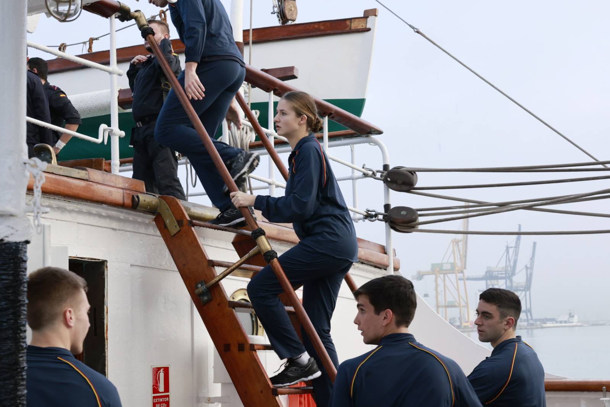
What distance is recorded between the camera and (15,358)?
5.07ft

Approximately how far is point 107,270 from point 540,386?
2.09 m

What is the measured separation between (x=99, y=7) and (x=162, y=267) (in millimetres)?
1442

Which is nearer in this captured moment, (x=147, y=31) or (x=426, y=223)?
(x=147, y=31)

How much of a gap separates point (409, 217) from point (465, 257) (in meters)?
69.5

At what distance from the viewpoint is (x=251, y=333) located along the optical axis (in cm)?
491

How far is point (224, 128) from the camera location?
5.08 metres

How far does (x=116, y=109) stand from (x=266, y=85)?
1368 mm

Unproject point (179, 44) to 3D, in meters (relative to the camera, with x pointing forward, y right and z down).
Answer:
(13.79, -2.15, -2.73)

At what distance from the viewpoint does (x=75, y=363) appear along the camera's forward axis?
2.10 m

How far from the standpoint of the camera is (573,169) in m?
6.53

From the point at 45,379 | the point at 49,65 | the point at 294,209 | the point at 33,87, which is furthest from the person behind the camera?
the point at 49,65

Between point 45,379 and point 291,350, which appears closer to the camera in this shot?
point 45,379

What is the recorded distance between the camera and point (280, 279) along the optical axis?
3.54 meters

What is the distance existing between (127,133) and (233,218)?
10062mm

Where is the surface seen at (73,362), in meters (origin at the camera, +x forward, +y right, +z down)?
(2.10, -0.60, 0.42)

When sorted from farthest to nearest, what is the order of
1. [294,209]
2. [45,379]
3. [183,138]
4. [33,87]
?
[33,87] → [183,138] → [294,209] → [45,379]

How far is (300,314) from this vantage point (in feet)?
11.6

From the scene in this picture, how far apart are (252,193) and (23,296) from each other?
17.1 ft

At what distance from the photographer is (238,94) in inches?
194

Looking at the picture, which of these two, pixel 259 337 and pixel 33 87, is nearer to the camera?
pixel 259 337

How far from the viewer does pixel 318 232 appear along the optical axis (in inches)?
145

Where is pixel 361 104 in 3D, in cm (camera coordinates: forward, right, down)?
(1365, 95, -169)
